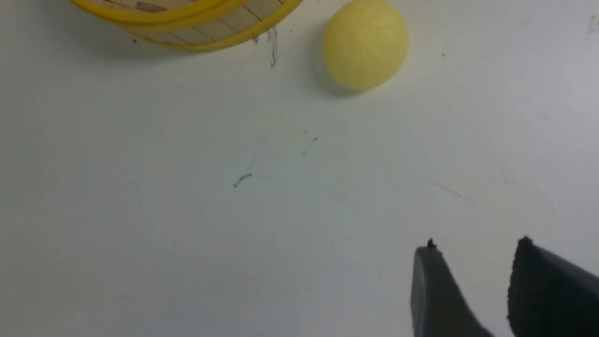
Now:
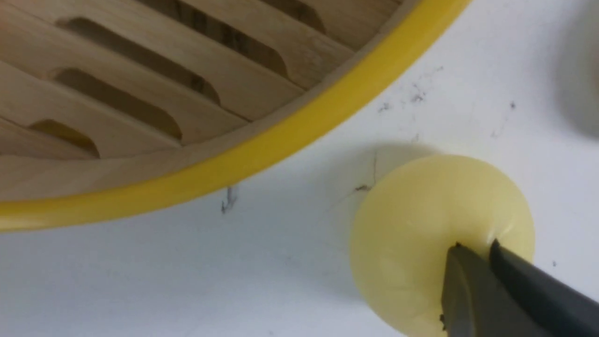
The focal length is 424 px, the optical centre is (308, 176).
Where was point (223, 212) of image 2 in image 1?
[272, 67]
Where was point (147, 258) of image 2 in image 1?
[241, 98]
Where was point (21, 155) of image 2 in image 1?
[190, 36]
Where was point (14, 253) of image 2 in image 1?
[185, 108]
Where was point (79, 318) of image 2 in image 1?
[213, 138]
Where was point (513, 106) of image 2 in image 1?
out of view
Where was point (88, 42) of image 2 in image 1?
out of view
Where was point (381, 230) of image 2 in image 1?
[330, 35]
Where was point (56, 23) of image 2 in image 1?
out of view
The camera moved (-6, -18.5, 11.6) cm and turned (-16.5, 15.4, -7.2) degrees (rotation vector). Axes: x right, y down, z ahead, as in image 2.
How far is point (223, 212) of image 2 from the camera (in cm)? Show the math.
Same point in image 1: (272, 67)
Lens distortion: small
With the camera's turn undone = (272, 67) rotated by (16.5, -15.4, 7.2) degrees = (164, -103)
Disparity in y = -103 - 212 = -315 px
Pixels from centre = -103 - 176 = -279 px
Depth = (focal length * move down - pixels from centre * move ahead) / disparity = (424 * (-18.5) - (-279) * 11.6) / (-315) = (-7844 - (-3236.4)) / (-315) = -4607.6 / (-315) = 14.6 cm
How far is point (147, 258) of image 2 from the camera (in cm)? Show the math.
Same point in image 1: (241, 98)
Lens distortion: small
With the camera's turn undone = (241, 98) rotated by (16.5, -15.4, 7.2) degrees = (122, -71)
Disparity in y = -71 - 258 = -329 px
Pixels from centre = -71 - 176 = -247 px
Depth = (focal length * move down - pixels from centre * move ahead) / disparity = (424 * (-18.5) - (-247) * 11.6) / (-329) = (-7844 - (-2865.2)) / (-329) = -4978.8 / (-329) = 15.1 cm
